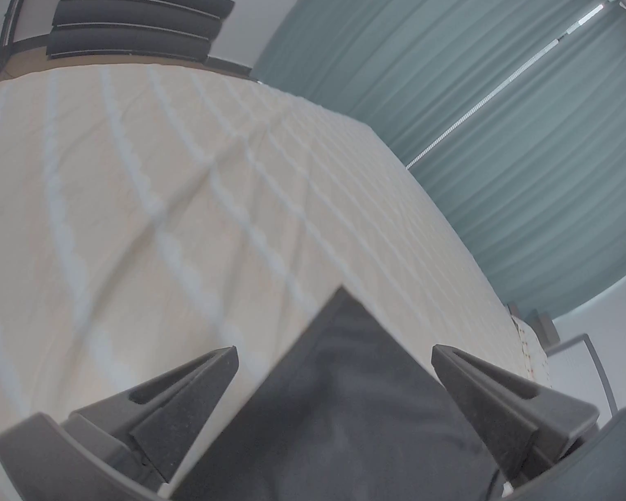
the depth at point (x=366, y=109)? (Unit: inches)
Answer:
It's 49.4 inches away.
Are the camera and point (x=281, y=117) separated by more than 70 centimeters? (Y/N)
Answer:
N
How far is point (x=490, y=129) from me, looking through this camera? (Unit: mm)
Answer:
897 millimeters, roughly.
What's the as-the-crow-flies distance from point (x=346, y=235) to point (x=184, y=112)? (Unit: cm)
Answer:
28.5 centimeters or so.
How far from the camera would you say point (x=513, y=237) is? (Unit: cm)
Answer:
Roughly 104.4 centimeters.
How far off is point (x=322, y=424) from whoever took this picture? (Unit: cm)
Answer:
13.6 centimeters, roughly.
